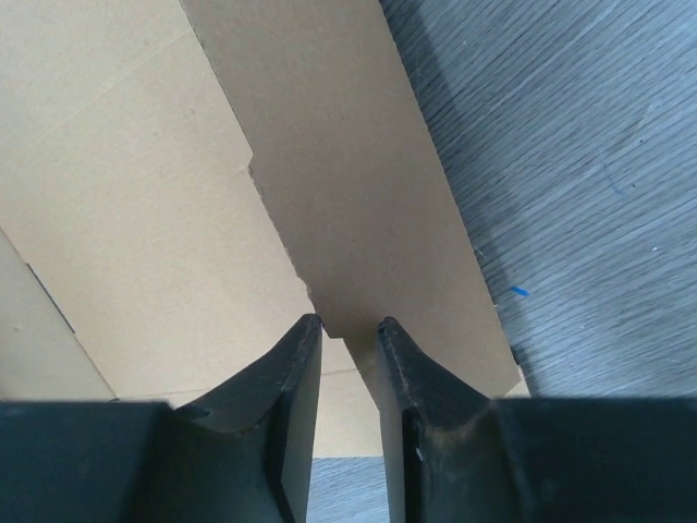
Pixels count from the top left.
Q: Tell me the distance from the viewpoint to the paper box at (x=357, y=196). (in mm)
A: Around 144 mm.
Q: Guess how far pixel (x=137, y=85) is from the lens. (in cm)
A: The depth is 23.0 cm.
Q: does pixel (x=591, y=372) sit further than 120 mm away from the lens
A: yes
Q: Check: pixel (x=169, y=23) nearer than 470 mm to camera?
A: yes
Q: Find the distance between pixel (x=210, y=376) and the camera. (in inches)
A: Its depth is about 12.2 in.
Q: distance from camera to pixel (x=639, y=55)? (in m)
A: Roughly 0.145 m.
